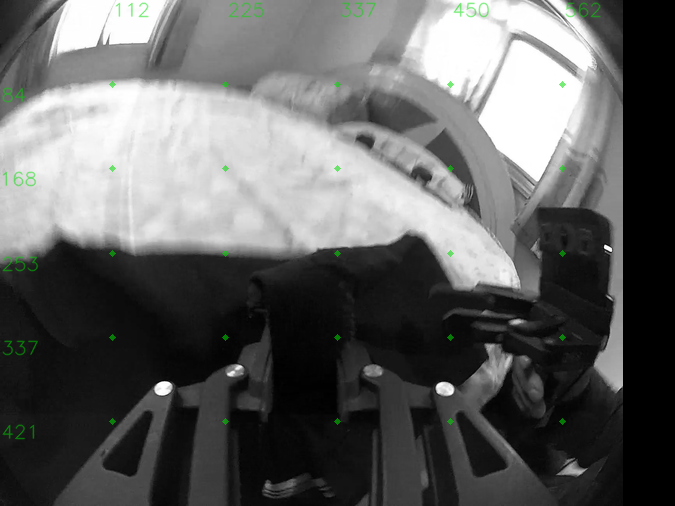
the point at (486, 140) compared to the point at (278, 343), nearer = the point at (278, 343)
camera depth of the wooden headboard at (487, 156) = 801mm
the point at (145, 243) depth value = 169mm
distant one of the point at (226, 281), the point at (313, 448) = the point at (226, 281)
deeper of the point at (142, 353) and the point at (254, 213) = the point at (254, 213)
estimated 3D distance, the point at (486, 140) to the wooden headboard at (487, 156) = 84mm
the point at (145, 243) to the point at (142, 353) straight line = 109mm
